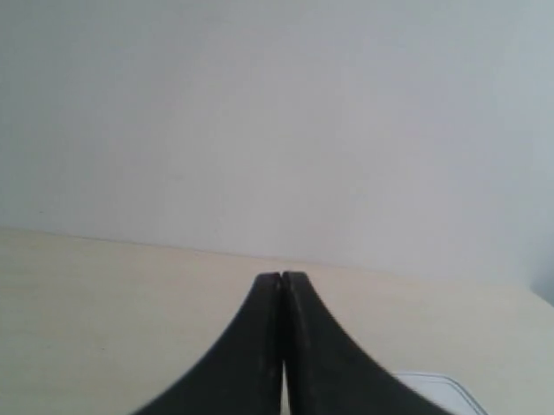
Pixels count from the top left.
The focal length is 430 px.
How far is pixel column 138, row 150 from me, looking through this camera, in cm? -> Maybe 60.8cm.
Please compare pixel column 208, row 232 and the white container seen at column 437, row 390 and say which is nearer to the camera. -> The white container seen at column 437, row 390.
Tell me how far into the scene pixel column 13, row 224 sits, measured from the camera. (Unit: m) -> Its depth is about 0.603m.
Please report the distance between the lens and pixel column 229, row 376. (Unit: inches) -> Somewhere near 2.8in.
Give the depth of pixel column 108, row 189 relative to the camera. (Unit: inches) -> It's 24.4in away.
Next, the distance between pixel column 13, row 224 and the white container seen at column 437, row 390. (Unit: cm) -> ~61.5cm
